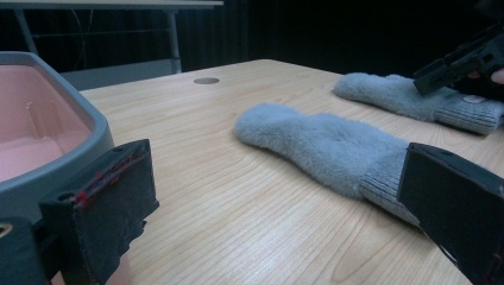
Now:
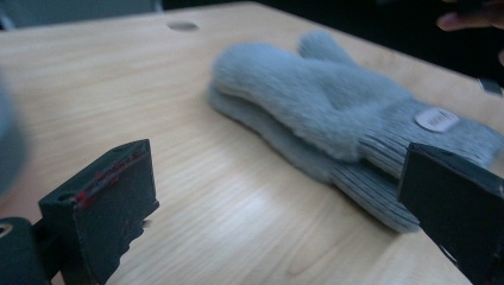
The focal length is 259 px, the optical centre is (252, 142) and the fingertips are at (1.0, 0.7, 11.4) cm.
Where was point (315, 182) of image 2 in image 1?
[346, 198]
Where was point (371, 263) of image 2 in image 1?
[416, 269]
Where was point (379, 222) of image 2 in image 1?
[418, 230]
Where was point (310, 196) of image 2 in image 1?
[344, 211]
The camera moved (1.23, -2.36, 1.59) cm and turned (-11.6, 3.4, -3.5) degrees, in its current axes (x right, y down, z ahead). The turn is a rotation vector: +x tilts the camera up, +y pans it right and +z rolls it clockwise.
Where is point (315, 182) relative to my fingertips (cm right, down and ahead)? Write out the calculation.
In image 1: (346, 198)
Lens distortion: small
With the camera's turn undone = (346, 198) rotated by (11.6, -3.4, 3.5) degrees = (325, 149)
Parallax in y = 149 - 182 = -33 px
Pixels from centre = 149 - 142 = 7 px
Depth = (focal length * move down - pixels from centre * move ahead) / parallax = (259 * (-2.36) - 7 * 1.59) / (-33) = (-611.24 - 11.13) / (-33) = -622.37 / (-33) = 18.9 cm
Right of the camera = (x - centre x) * depth / focal length = (315 - 252) * 18.9 / 259 = 4.6 cm
Down from the camera = (y - centre y) * depth / focal length = (182 - 142) * 18.9 / 259 = 2.9 cm
From the fingertips = (right, down, depth) - fingertips = (4.6, 2.9, 18.9) - (1.0, 0.7, 11.4) = (3.6, 2.2, 7.5) cm
Would the fingertips close on that exact spot? no
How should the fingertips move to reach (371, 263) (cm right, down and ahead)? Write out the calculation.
In image 1: (416, 269)
Lens distortion: small
With the camera's turn undone = (416, 269) rotated by (11.6, -3.4, 3.5) degrees = (379, 214)
Parallax in y = 214 - 263 = -49 px
Pixels from centre = 214 - 142 = 72 px
Depth = (focal length * move down - pixels from centre * move ahead) / parallax = (259 * (-2.36) - 72 * 1.59) / (-49) = (-611.24 - 114.48) / (-49) = -725.72 / (-49) = 14.8 cm
Right of the camera = (x - centre x) * depth / focal length = (371 - 252) * 14.8 / 259 = 6.8 cm
Down from the camera = (y - centre y) * depth / focal length = (263 - 142) * 14.8 / 259 = 6.9 cm
From the fingertips = (right, down, depth) - fingertips = (6.8, 6.9, 14.8) - (1.0, 0.7, 11.4) = (5.8, 6.2, 3.4) cm
Would the fingertips close on that exact spot? no
